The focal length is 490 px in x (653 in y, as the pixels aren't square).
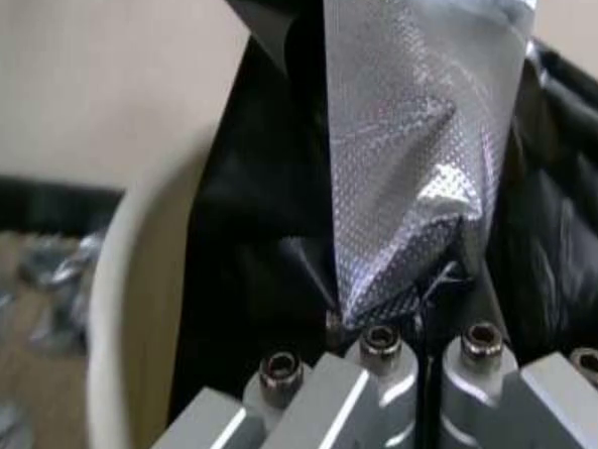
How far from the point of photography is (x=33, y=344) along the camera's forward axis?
0.47 metres

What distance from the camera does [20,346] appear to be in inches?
18.13

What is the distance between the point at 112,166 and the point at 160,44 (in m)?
0.12

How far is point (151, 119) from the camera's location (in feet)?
1.65

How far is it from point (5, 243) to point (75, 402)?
0.15 metres

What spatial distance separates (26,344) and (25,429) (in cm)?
6.5

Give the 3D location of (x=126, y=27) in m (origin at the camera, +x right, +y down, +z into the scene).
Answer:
(-0.150, -0.130, 0.451)

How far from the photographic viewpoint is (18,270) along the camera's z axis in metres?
0.50

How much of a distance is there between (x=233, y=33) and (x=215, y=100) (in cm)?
5.7

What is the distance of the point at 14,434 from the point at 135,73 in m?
0.25

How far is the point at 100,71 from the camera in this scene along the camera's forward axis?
46.8cm

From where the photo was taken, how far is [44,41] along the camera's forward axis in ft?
1.46

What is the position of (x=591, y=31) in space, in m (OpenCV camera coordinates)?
(0.356, -0.176, 0.560)

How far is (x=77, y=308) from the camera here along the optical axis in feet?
1.63

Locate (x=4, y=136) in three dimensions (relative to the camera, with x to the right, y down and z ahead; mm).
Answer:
(-267, -61, 483)

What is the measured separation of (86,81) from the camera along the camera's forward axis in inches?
18.49

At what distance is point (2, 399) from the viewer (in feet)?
1.41
